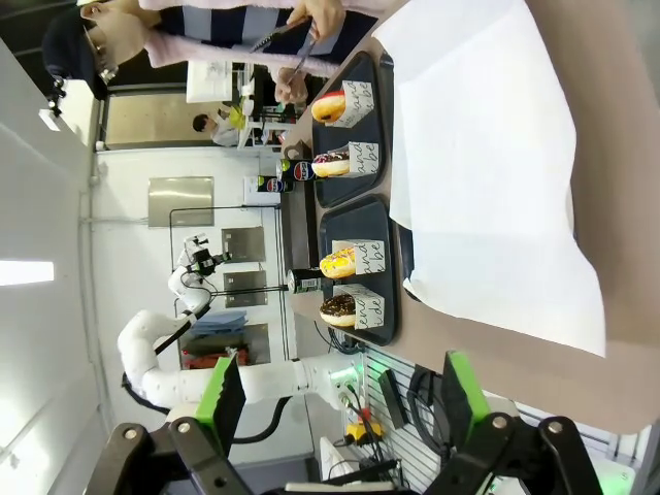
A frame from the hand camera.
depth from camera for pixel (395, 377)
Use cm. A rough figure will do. Close to 88 cm.
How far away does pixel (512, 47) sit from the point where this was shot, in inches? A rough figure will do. About 12 in.
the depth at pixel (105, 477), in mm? Roughly 75 mm.
